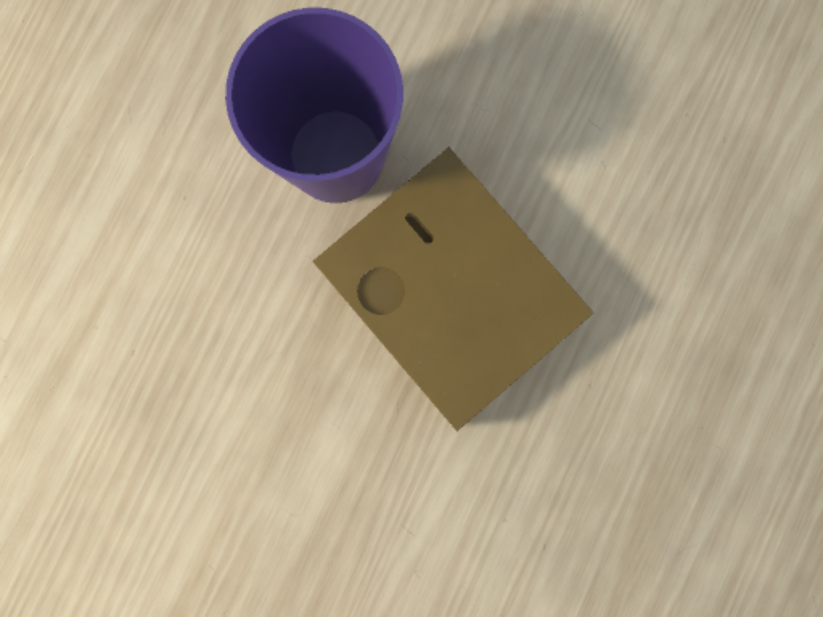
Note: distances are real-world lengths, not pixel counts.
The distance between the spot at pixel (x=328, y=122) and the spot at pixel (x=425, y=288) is 12.7 cm.
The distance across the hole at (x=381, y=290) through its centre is 2.8 cm.
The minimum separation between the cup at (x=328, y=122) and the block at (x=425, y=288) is 1.4 cm.
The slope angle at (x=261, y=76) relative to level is 83 degrees.
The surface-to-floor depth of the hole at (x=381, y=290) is 0.4 cm.
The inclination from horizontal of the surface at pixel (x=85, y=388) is 0 degrees.
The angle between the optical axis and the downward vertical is 4 degrees.
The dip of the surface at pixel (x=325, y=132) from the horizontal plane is 0 degrees.
